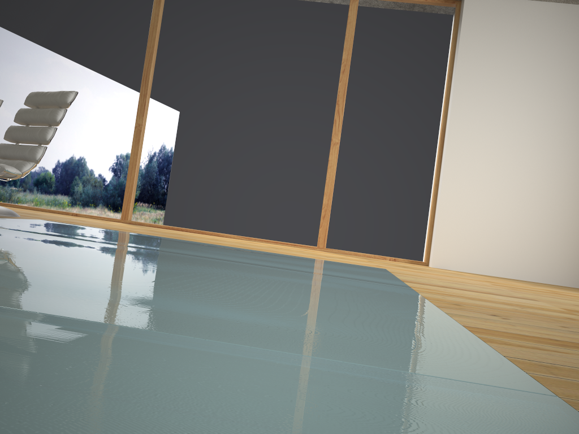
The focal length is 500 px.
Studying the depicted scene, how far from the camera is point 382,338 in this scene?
103 cm

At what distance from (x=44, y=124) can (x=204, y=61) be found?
1.66m

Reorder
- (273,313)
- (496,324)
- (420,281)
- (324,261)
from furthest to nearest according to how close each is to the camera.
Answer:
(324,261) > (420,281) > (496,324) > (273,313)

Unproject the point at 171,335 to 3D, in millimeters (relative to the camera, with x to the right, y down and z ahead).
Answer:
(-195, 220, 825)

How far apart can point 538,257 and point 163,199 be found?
3.40 meters

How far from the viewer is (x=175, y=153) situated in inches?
188

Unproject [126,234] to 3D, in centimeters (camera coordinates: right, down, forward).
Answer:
(-105, 21, 323)

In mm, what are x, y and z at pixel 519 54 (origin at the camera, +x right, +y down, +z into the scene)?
(2022, -1295, 4399)

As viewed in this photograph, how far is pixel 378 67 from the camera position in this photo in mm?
4652

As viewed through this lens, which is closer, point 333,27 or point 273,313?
point 273,313

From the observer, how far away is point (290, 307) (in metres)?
1.26

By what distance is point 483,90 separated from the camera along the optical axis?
4410 millimetres

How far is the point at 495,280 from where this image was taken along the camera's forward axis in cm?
379

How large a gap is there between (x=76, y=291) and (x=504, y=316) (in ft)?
4.34

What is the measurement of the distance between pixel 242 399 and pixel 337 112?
13.9ft

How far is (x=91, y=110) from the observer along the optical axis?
16.0 ft

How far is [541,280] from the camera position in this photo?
428 centimetres

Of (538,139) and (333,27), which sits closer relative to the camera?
(538,139)

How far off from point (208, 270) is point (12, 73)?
167 inches

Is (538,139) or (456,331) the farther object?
(538,139)

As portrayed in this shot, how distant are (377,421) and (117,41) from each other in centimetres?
501

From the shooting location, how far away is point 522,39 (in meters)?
4.41

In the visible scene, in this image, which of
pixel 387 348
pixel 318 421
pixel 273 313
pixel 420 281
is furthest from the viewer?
pixel 420 281
